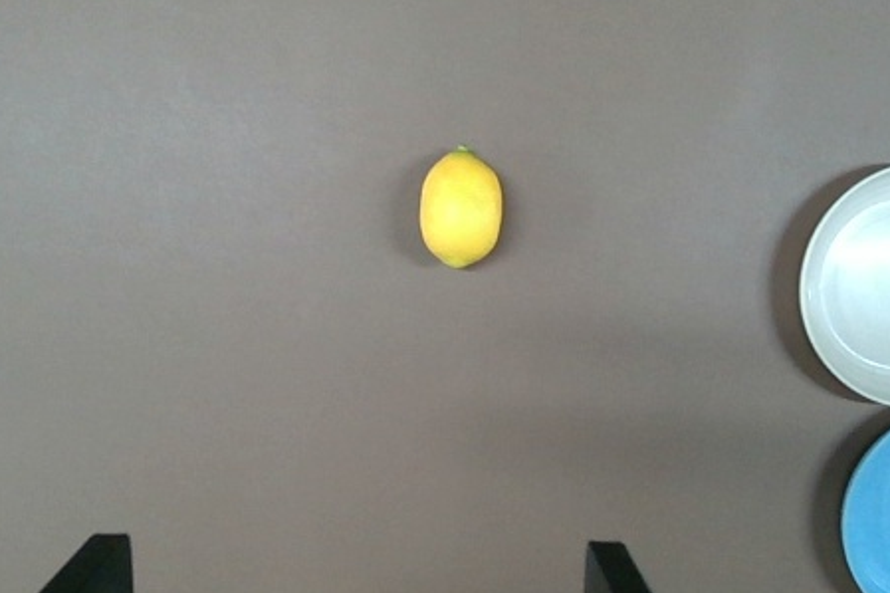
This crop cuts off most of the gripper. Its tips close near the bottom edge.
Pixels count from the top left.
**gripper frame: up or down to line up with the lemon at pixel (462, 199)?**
up

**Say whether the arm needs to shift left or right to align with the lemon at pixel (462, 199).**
right

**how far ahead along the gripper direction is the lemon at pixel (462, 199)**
41.2 cm

